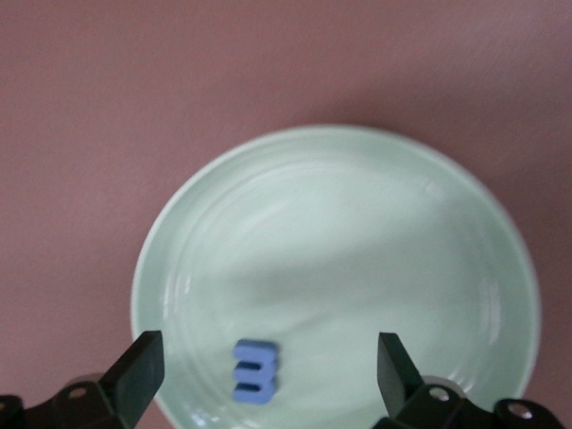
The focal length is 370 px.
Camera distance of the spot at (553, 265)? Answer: About 18.9 centimetres from the camera.
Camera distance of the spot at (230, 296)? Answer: About 20.7 centimetres from the camera.
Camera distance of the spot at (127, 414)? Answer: About 11.9 centimetres from the camera.
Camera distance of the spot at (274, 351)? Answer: About 20.4 centimetres from the camera.
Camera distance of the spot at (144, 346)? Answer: About 13.6 centimetres from the camera.
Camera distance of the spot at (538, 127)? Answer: About 17.8 centimetres from the camera.
